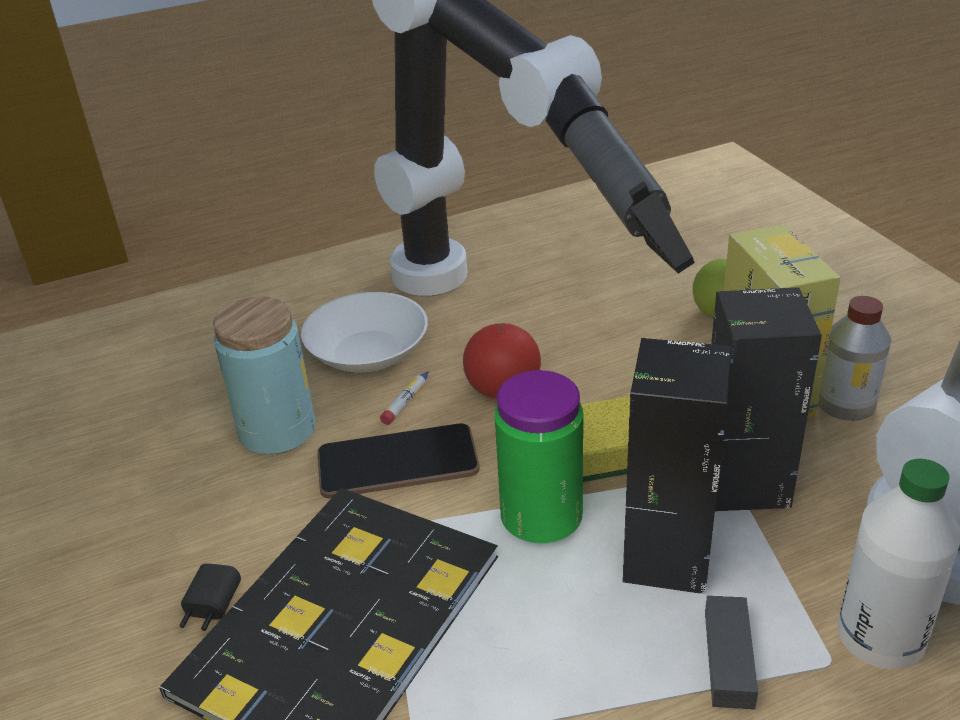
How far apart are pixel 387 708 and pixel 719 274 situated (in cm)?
59.9

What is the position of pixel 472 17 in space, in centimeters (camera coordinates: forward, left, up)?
(100.8, 0.7, 33.6)

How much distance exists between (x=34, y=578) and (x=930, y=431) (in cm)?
75.2

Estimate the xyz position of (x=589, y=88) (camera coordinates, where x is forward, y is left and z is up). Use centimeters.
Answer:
(101.0, -10.8, 26.7)

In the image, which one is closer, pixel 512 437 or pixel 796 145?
pixel 512 437

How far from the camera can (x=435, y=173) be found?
3.777 feet

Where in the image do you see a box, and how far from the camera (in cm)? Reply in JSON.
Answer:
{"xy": [674, 462], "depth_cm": 76.5}

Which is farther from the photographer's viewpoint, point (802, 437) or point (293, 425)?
point (293, 425)

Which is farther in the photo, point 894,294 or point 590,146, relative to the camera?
point 894,294

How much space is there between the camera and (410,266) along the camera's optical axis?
1220 millimetres

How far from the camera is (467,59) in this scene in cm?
409.3

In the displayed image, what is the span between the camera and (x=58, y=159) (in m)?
2.716

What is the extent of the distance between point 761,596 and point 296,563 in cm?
38.8

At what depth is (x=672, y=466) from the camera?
0.768m

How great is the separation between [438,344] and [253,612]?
1.342ft

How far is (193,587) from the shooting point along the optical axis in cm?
85.3

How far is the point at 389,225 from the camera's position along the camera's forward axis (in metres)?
3.040

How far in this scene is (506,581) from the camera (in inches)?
34.07
